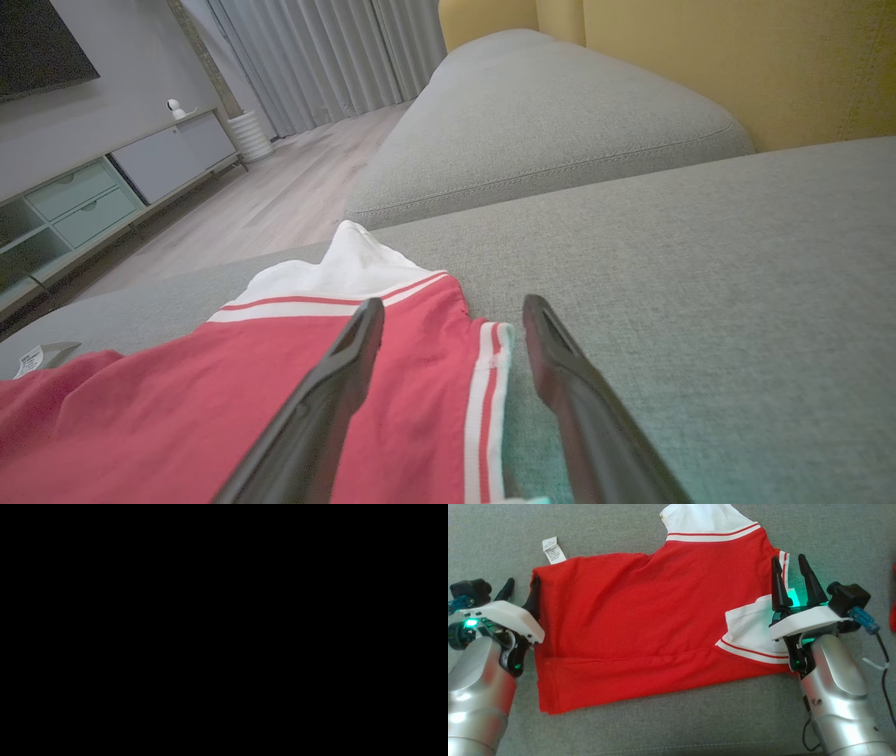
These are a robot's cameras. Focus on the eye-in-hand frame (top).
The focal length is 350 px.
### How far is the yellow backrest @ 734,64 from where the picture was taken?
0.430 meters

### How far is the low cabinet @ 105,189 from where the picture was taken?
1.717 meters

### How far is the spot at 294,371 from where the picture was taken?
0.160 meters

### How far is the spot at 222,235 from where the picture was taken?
1.625 meters

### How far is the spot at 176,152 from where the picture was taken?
2.122 meters

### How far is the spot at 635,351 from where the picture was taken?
0.136 meters

